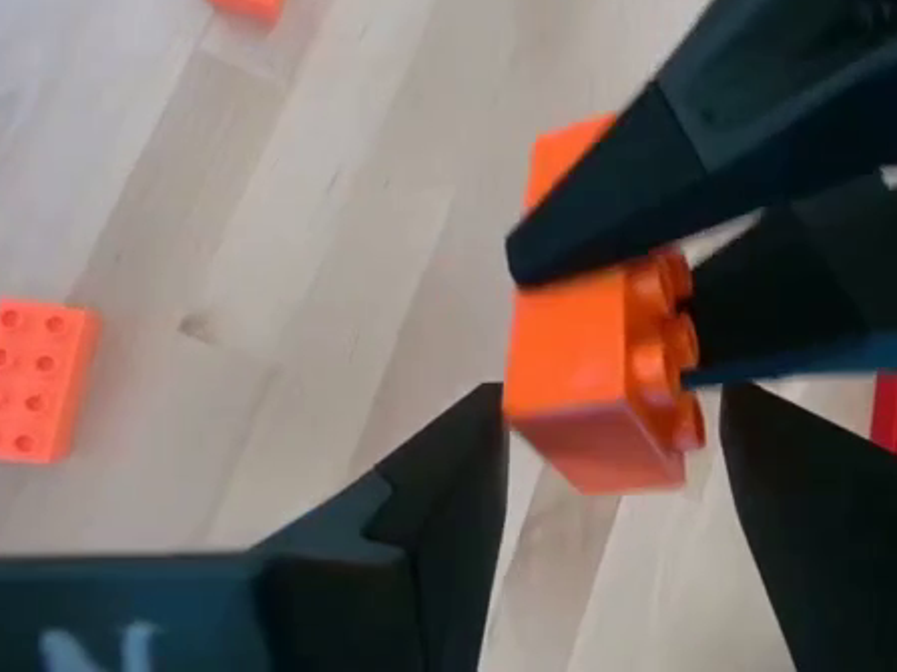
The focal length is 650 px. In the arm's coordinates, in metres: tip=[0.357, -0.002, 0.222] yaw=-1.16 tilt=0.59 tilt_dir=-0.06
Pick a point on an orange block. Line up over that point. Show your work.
Orange block: pixel (33, 372)
Where the gripper would land: (610, 420)
Gap right in the image ~ -0.168 m
Gap up in the image ~ 0.018 m
Image right, in the arm's axes = (cos(yaw), sin(yaw)) = (cos(-1.16), sin(-1.16)) = (0.399, -0.917)
Image up, in the arm's axes = (-sin(yaw), cos(yaw)) = (0.917, 0.399)
Move = gap right * image right + gap up * image up = -0.168 * (0.399, -0.917) + 0.018 * (0.917, 0.399) = (-0.051, 0.161) m
Target = tip + move = (0.357, -0.002) + (-0.051, 0.161) = (0.306, 0.159) m
Length of the move = sqrt((-0.051)**2 + 0.161**2) = 0.169 m
Lined up already (within 0.02 m)? 0.169 >= 0.02, so no
